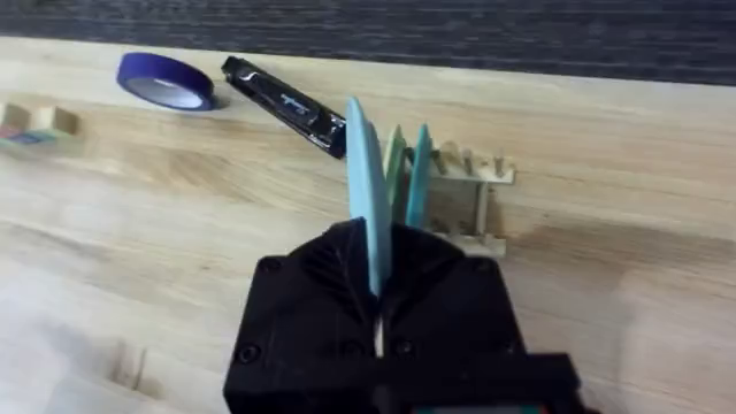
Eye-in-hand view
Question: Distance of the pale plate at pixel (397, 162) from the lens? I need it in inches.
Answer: 11.8

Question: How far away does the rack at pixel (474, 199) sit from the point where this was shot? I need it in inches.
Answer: 15.8

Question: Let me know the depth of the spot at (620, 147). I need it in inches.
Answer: 14.8

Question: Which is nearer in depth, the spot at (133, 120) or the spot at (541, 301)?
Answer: spot at (541, 301)

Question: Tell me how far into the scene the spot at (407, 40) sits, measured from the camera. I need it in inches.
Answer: 56.0

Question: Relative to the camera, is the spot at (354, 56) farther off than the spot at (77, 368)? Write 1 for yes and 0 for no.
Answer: 1

